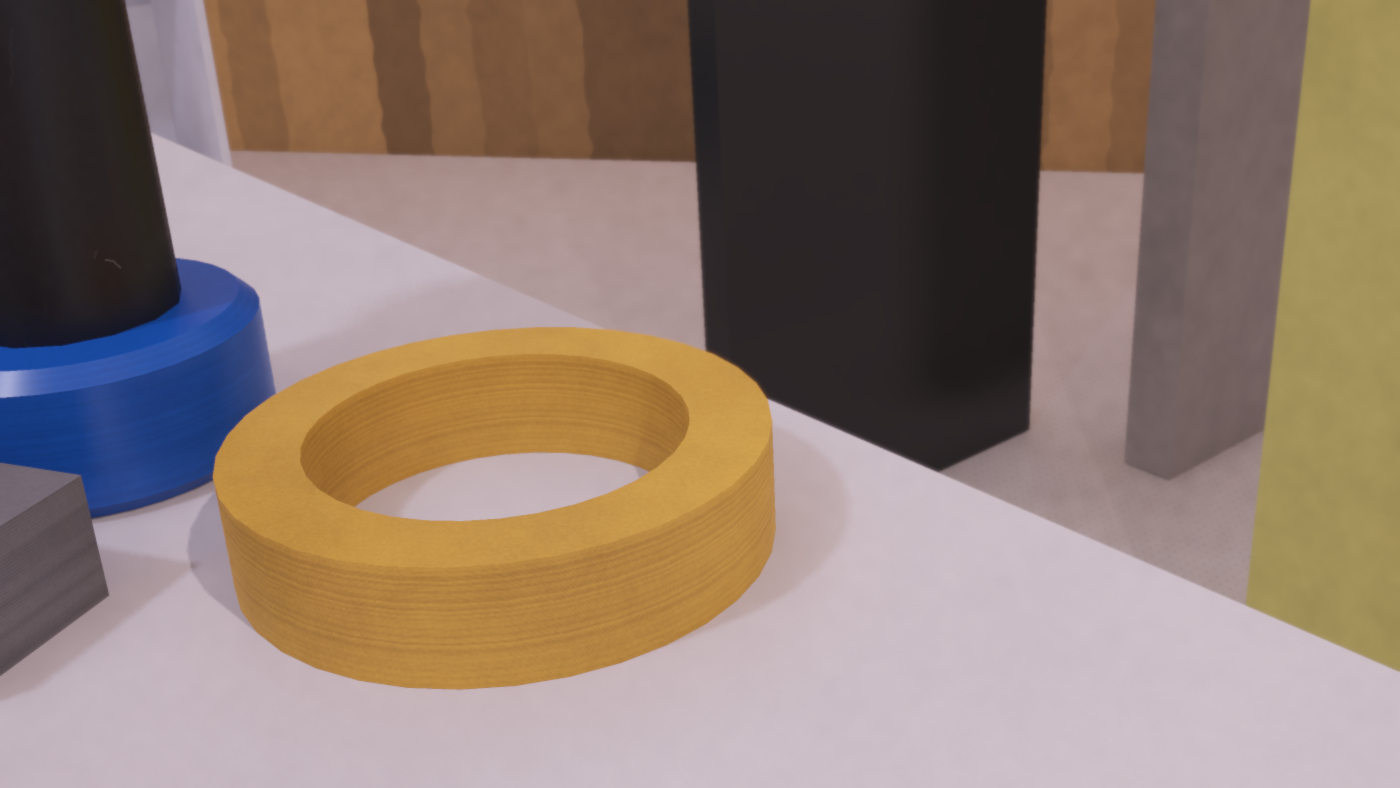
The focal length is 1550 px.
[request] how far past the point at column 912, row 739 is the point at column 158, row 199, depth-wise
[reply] 0.09 m
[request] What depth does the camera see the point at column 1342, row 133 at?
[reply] 1.28 m
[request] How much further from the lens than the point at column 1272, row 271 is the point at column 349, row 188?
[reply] 1.59 m
